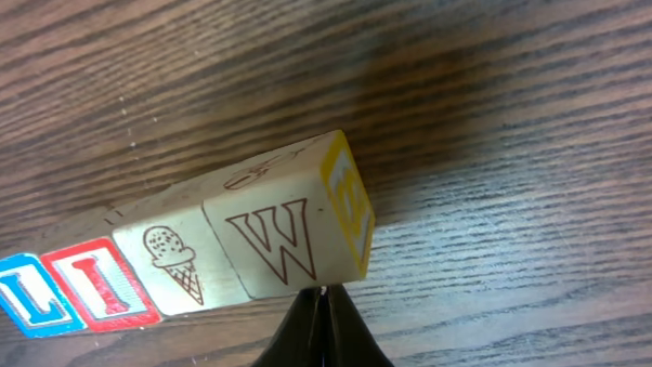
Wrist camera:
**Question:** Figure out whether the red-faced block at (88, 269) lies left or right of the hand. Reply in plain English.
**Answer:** Relative to the end effector, the red-faced block at (88, 269) falls on the left.

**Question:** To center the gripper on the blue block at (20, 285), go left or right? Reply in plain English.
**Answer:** The lateral correction needed for the blue block at (20, 285) is to the left.

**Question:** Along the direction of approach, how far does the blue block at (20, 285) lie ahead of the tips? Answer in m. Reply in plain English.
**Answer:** Projected onto the approach axis, the distance from the fingertips to the blue block at (20, 285) comes to 0.011 metres.

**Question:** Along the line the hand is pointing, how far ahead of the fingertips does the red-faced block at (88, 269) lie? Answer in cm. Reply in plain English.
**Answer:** Projected onto the approach axis, the distance from the fingertips to the red-faced block at (88, 269) comes to 0.5 centimetres.

